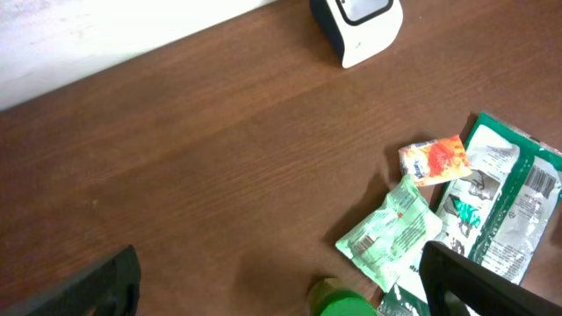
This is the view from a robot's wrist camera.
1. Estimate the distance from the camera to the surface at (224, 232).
about 366 mm
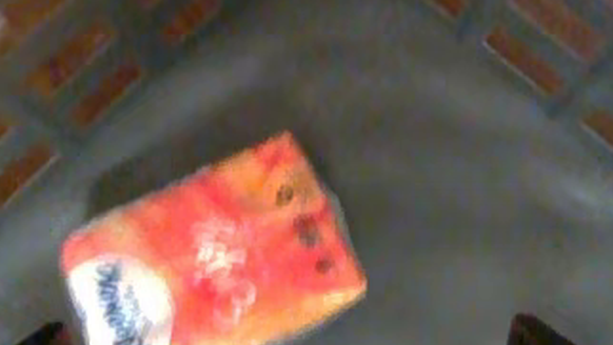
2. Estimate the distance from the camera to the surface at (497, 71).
about 198 mm
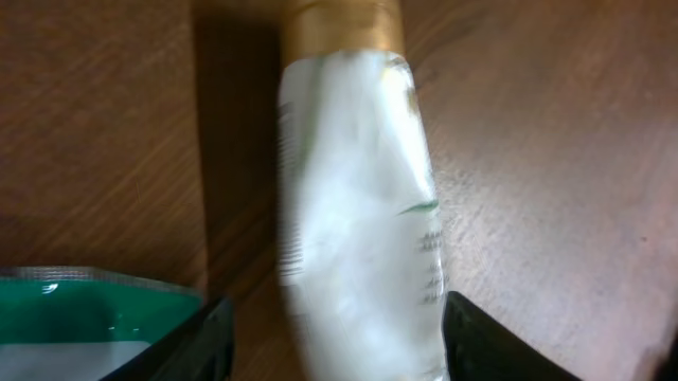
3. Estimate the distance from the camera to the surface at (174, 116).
about 137 mm
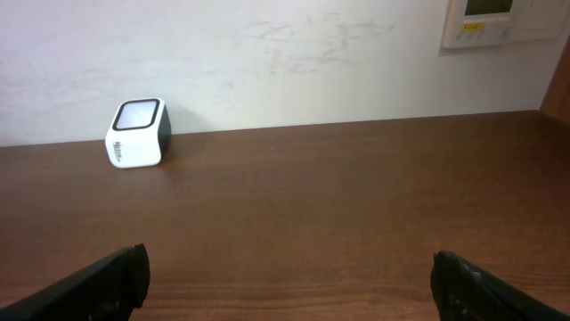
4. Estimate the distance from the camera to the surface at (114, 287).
about 81 mm
